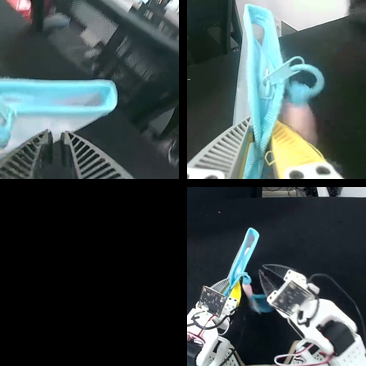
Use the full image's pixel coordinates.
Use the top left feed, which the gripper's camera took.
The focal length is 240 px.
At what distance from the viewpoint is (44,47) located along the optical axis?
0.583m

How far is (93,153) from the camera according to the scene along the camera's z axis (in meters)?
0.112

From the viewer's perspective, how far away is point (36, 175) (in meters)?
0.101

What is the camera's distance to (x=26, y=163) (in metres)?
0.100

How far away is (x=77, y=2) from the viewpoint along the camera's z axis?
505 mm

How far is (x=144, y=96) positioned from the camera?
554 mm

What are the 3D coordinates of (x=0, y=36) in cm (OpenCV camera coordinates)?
(-20.0, -12.0, 52.9)

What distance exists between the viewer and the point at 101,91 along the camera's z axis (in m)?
0.220

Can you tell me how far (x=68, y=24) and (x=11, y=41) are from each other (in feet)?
0.455

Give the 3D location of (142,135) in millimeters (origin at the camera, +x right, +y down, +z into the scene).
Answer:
(115, 102, 532)

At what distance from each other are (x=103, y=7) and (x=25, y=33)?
0.714 ft

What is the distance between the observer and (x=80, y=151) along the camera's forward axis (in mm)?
115

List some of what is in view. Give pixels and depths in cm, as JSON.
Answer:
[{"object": "pouch", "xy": [50, 100], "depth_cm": 19.2}]

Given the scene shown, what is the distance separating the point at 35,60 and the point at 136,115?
27.3 cm

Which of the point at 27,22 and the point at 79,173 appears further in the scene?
the point at 27,22

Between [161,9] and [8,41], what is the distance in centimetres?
95.7

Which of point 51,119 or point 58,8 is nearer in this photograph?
point 51,119

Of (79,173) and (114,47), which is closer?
(79,173)
